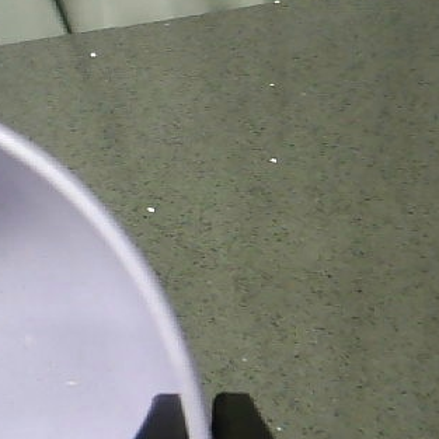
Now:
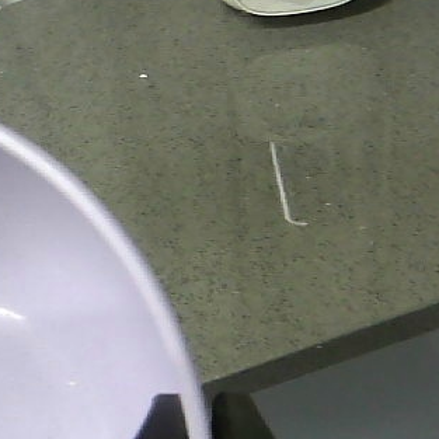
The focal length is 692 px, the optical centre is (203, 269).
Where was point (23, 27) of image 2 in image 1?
[302, 32]
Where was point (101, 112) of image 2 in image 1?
[390, 165]
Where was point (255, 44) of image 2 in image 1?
out of view
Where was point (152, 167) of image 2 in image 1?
out of view
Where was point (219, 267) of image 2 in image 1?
out of view
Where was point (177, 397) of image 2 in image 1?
on the gripper
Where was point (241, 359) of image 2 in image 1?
out of view
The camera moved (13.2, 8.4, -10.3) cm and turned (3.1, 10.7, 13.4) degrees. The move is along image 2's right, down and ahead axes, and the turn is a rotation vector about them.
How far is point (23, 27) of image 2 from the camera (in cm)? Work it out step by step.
Same point in image 1: (302, 32)
Lens distortion: small
With the camera's turn undone = (302, 32) rotated by (-3.1, -10.7, -13.4) degrees = (121, 72)
Parallax in x = 121 - 23 = 98 px
Pixels from centre = 121 - 203 = -82 px
Depth = (focal length · move right - pixels from centre · move ahead) / parallax = (692 · 13.2 - (-82) · (-10.3)) / 98 = (9134.4 - 844.6) / 98 = 8289.8 / 98 = 84.6 cm
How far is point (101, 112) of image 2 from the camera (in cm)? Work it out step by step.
Same point in image 1: (390, 165)
Lens distortion: small
With the camera's turn undone = (390, 165) rotated by (-3.1, -10.7, -13.4) degrees = (233, 181)
Parallax in x = 233 - 101 = 132 px
Pixels from centre = 233 - 203 = 30 px
Depth = (focal length · move right - pixels from centre · move ahead) / parallax = (692 · 13.2 - 30 · (-10.3)) / 132 = (9134.4 - (-309)) / 132 = 9443.4 / 132 = 71.5 cm
